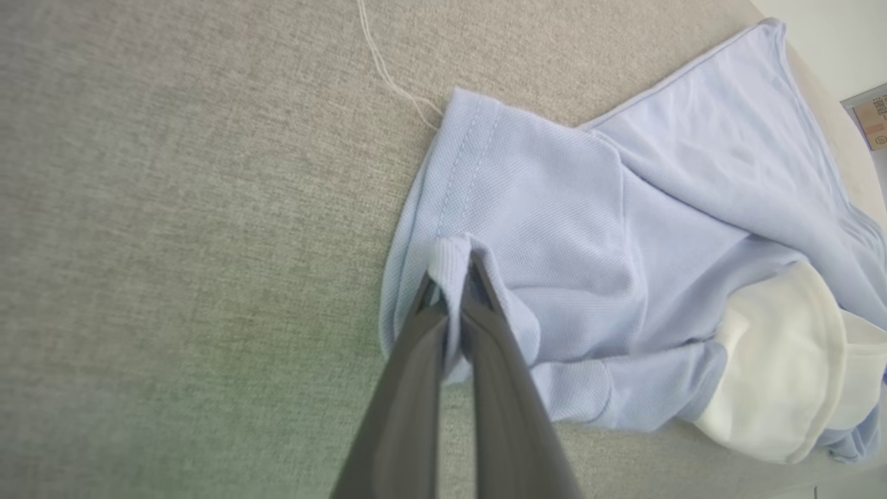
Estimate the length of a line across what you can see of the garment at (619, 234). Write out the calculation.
Real size ≈ 15.4 cm
Edge pixels: (594, 120), (661, 423)
Size in the image = √((661 − 594)² + (423 − 120)²) = 310 px
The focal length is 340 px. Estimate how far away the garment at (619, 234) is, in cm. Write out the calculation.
Depth = focal length × real size / size in the image = 340 × 15.4 / 310 = 16.9 cm
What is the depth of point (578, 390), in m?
0.141
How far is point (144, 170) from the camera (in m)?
0.092
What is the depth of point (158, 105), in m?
0.094
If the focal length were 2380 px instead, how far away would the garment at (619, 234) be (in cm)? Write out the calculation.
Depth = focal length × real size / size in the image = 2380 × 15.4 / 310 = 118.2 cm
